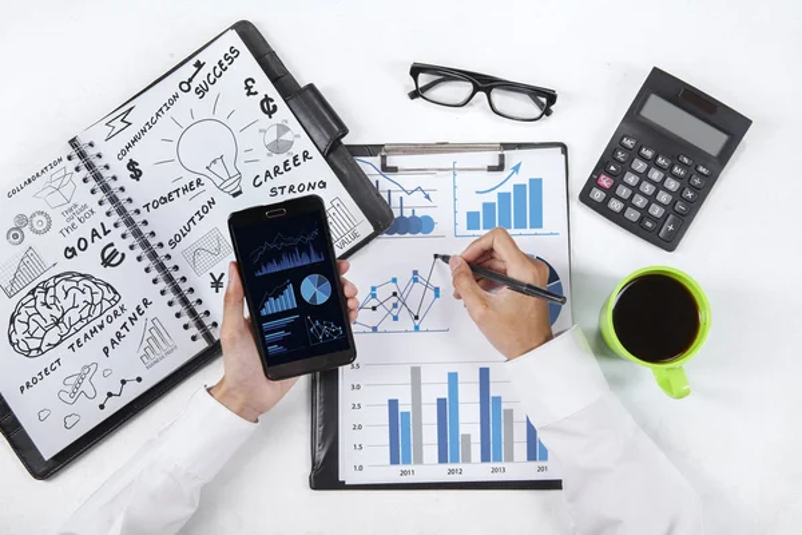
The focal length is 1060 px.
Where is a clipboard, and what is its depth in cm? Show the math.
Pixel: (330, 377)
Edges: (352, 487), (459, 145)
Size in the image = sqrt((459 - 352)^2 + (487 - 145)^2) = 358 px
Physical size: about 32.6 cm
Distance = focal length * physical size / size in the image = 1060 * 32.6 / 358 = 96.5 cm
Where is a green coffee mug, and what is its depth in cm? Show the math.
Pixel: (674, 365)
Edges: (643, 269), (679, 397)
Size in the image = sqrt((679 - 643)^2 + (397 - 269)^2) = 133 px
Physical size: about 11.5 cm
Distance = focal length * physical size / size in the image = 1060 * 11.5 / 133 = 91.7 cm
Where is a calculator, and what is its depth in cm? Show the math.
Pixel: (663, 159)
Edges: (622, 226), (705, 94)
Size in the image = sqrt((705 - 622)^2 + (226 - 94)^2) = 156 px
Physical size: about 14.3 cm
Distance = focal length * physical size / size in the image = 1060 * 14.3 / 156 = 97.2 cm
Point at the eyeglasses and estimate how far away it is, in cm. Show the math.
Pixel: (475, 83)
Edges: (412, 78), (554, 104)
Size in the image = sqrt((554 - 412)^2 + (104 - 78)^2) = 144 px
Physical size: about 13.4 cm
Distance = focal length * physical size / size in the image = 1060 * 13.4 / 144 = 98.6 cm
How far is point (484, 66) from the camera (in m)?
0.990
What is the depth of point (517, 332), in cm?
91.3
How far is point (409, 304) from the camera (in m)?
0.970
